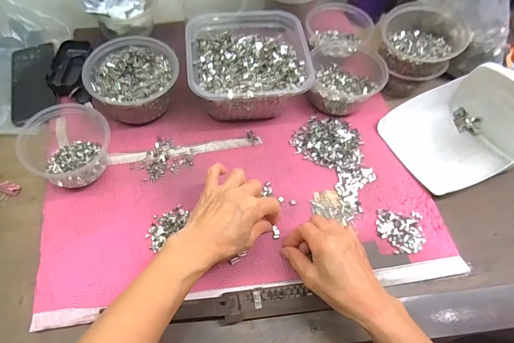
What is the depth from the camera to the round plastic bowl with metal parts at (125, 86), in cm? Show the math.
Opposite edges: (82, 75), (178, 75)
True size across the line of sight ≈ 14.7 cm
Apparent size = 178 - 82 = 96 px
Focal length ≈ 340 px
Distance from the camera = focal length × true size / apparent size = 340 × 14.7 / 96 = 52.1 cm
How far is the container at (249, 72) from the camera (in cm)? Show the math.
Opposite edges: (186, 65), (312, 65)
True size across the line of sight ≈ 19.4 cm
Apparent size = 312 - 186 = 126 px
Distance from the camera = focal length × true size / apparent size = 340 × 19.4 / 126 = 52.3 cm
